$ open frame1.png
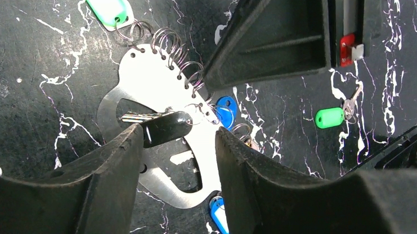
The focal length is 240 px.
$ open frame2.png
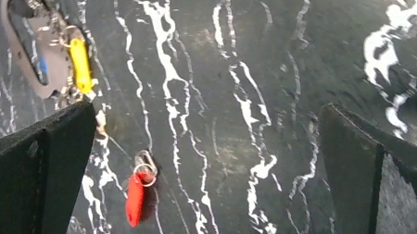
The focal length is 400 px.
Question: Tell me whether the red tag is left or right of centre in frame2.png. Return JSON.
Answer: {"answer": "left"}

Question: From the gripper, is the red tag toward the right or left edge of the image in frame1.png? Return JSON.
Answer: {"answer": "right"}

